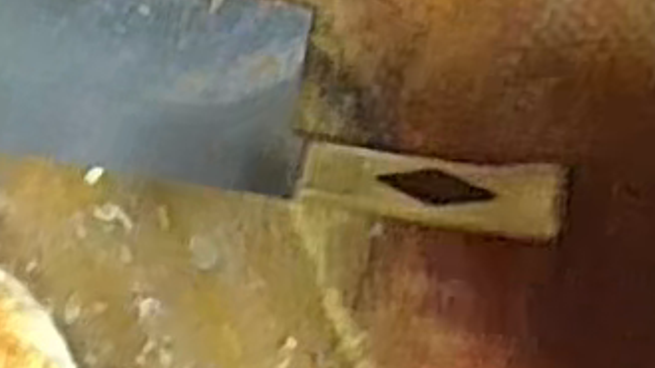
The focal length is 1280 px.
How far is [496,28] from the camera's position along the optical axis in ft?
1.655

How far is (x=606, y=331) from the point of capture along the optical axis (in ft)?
1.564

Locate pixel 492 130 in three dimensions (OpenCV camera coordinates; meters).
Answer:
(0.062, -0.021, 0.495)

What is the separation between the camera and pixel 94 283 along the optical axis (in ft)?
1.594

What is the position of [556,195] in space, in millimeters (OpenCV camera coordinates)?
(81, 4, 474)

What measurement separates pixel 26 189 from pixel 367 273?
133 millimetres

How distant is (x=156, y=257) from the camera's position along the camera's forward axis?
0.502 metres

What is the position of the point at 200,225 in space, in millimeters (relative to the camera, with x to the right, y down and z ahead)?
(-50, 17, 506)

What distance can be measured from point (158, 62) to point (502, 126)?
0.434 feet

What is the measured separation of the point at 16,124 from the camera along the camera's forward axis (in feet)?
1.570

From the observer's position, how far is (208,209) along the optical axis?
50.6cm

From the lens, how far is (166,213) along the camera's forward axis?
506mm

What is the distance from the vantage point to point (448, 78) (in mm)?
498

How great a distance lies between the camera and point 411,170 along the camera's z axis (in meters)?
0.471

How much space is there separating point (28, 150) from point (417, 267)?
0.151 metres

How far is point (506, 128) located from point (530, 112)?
0.037ft

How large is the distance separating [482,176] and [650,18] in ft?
0.319

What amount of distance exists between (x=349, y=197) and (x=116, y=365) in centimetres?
10.7
